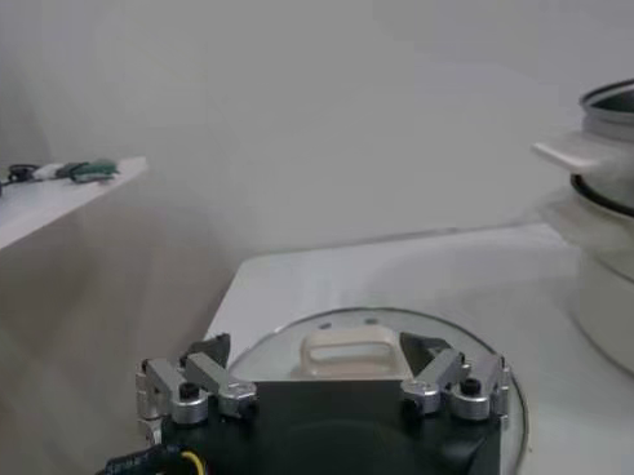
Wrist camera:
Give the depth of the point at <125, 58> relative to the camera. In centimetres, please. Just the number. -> 64.0
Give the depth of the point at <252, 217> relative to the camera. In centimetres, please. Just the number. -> 71.7
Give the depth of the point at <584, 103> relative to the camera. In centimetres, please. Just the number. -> 36.8
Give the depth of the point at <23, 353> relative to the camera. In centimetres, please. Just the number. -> 84.9
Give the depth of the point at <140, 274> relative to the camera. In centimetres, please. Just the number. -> 76.8
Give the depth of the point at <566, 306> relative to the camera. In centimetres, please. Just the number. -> 47.4
